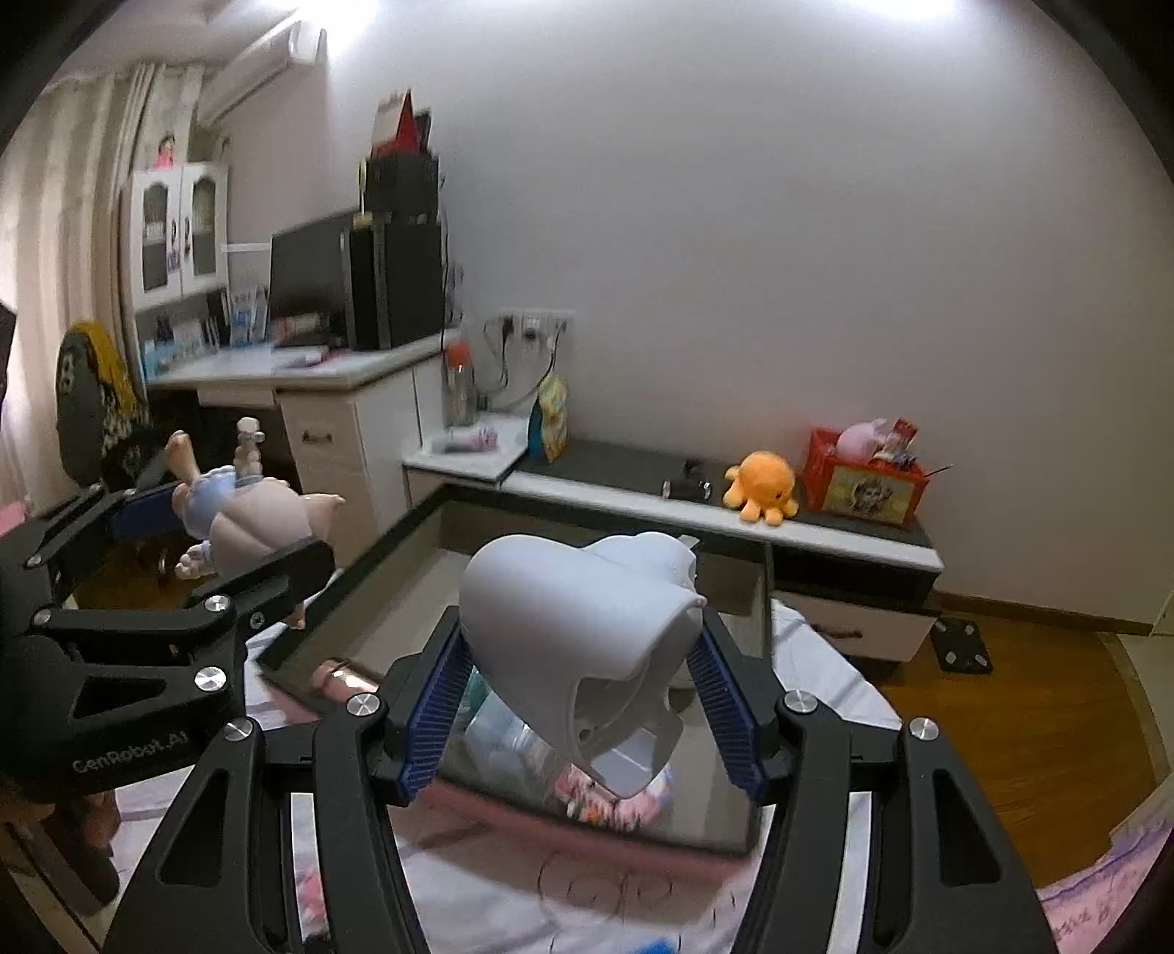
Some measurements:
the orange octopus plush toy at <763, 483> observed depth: 994 millimetres
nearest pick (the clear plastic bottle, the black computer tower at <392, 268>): The black computer tower
